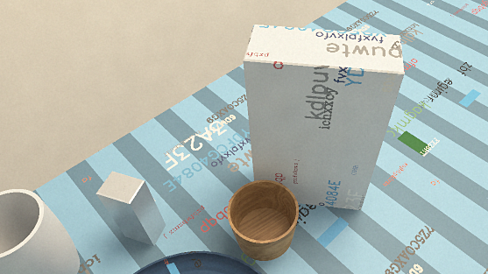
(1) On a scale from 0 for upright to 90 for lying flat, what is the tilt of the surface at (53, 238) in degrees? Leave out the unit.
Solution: 1
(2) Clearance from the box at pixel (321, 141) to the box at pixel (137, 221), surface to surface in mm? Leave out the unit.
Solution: 72
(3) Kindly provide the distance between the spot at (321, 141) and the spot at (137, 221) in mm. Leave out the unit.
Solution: 132
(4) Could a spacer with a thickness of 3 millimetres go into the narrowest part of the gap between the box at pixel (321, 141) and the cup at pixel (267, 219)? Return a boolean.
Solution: True
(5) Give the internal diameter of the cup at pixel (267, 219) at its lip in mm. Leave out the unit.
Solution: 45
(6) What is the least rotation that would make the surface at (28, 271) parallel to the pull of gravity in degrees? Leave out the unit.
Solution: 2
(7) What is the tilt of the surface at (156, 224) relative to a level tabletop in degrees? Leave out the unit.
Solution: 90
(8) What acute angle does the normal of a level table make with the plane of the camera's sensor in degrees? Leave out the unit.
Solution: 50
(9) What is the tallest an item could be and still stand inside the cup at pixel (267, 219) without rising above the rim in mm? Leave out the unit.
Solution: 32
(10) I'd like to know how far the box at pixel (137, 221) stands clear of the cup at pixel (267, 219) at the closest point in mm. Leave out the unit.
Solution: 52
